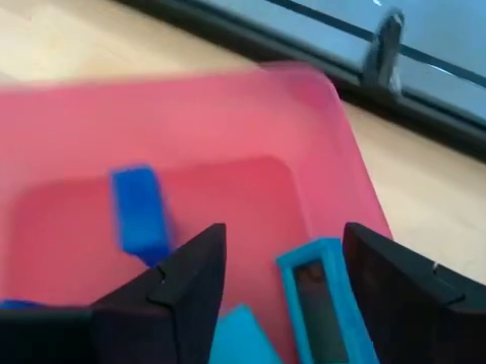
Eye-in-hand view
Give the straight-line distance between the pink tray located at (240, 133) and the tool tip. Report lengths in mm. about 100 millimetres
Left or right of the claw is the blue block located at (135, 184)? left
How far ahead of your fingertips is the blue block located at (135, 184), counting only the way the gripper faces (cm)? about 2.5 centimetres
